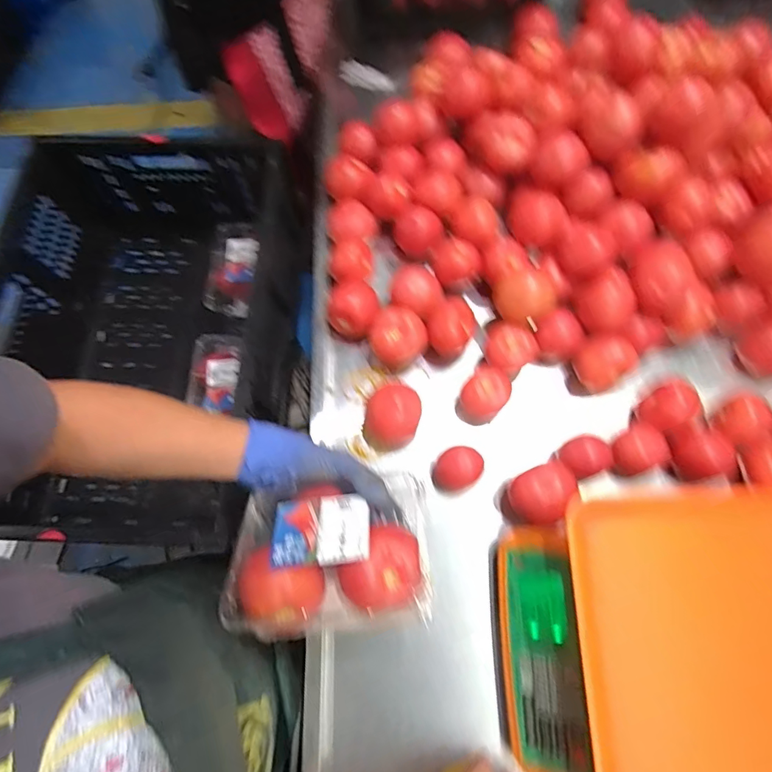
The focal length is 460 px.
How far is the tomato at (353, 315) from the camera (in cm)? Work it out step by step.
Opposite edges: (353, 281), (353, 342)
Real size ≈ 8.1 cm
Apparent size = 342 - 281 = 61 px
Depth = focal length * real size / apparent size = 460 * 8.1 / 61 = 61.1 cm
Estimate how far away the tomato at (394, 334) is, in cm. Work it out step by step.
Opposite edges: (395, 305), (395, 372)
Real size ≈ 8.6 cm
Apparent size = 372 - 305 = 67 px
Depth = focal length * real size / apparent size = 460 * 8.6 / 67 = 59.0 cm
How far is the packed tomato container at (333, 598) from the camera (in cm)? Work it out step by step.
Opposite edges: (221, 592), (433, 592)
Real size ≈ 18.0 cm
Apparent size = 433 - 221 = 212 px
Depth = focal length * real size / apparent size = 460 * 18.0 / 212 = 39.1 cm
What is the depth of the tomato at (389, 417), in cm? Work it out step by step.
Opposite edges: (392, 382), (392, 451)
Real size ≈ 8.5 cm
Apparent size = 451 - 382 = 69 px
Depth = focal length * real size / apparent size = 460 * 8.5 / 69 = 56.7 cm
